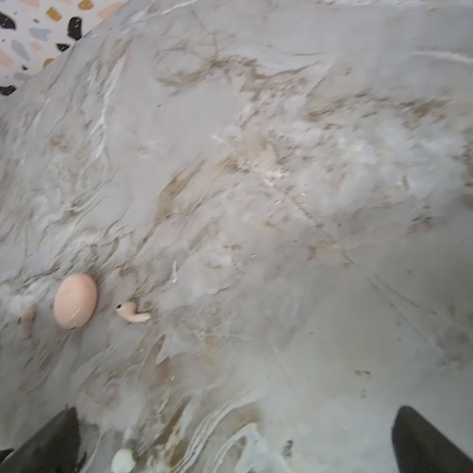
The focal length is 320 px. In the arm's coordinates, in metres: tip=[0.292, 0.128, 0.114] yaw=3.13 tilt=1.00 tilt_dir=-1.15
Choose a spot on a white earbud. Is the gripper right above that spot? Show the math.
White earbud: pixel (123, 469)
Going straight down, the gripper lands at: (335, 407)
Gap right in the image ≈ -0.154 m
Gap up in the image ≈ -0.040 m
Image right, in the arm's axes = (cos(yaw), sin(yaw)) = (cos(3.13), sin(3.13)) = (-1.000, 0.012)
Image up, in the arm's axes = (-sin(yaw), cos(yaw)) = (-0.012, -1.000)
Move = gap right × image right + gap up × image up = -0.154 × (-1.000, 0.012) + (-0.040) × (-0.012, -1.000) = (0.154, 0.038) m
Goal = tip + move = (0.292, 0.128) + (0.154, 0.038) = (0.446, 0.166) m
Distance to move = √(0.154² + 0.038²) = 0.159 m
Lined up (within 0.02 m)? 0.159 ≥ 0.02, so no
